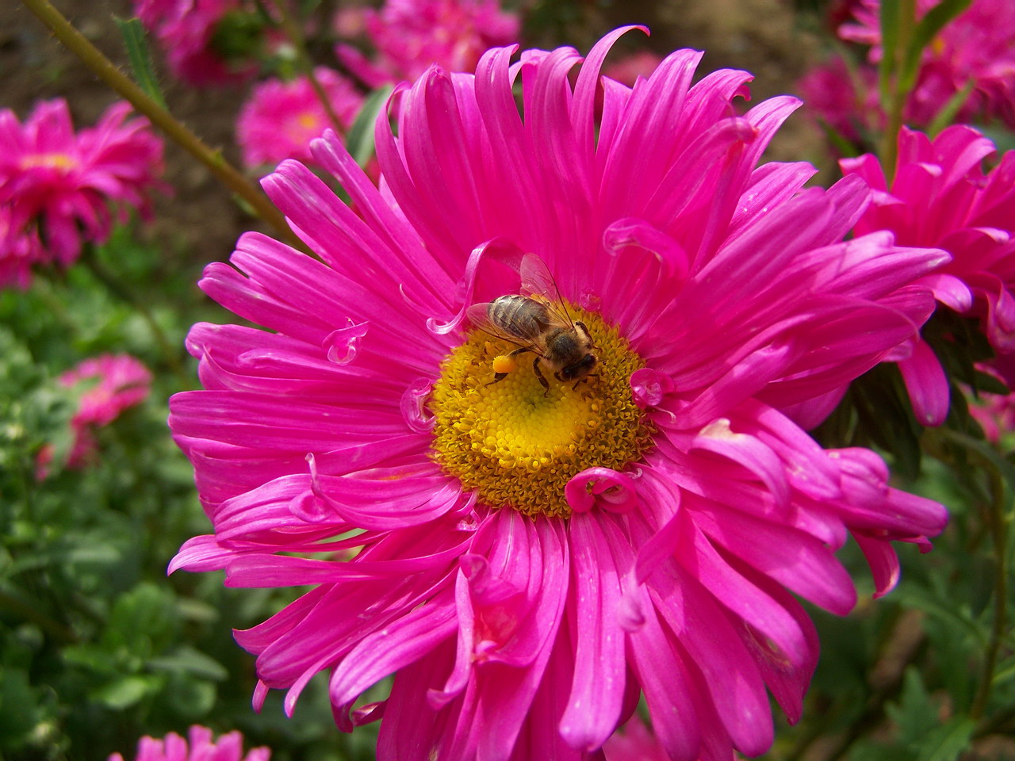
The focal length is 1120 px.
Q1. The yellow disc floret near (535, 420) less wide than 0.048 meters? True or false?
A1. True.

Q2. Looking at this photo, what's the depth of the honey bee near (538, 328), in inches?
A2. Approx. 5.2 inches.

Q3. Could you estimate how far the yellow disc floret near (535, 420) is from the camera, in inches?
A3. Approx. 5.3 inches.

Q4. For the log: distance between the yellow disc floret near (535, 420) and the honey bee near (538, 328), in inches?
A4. Approx. 0.4 inches.

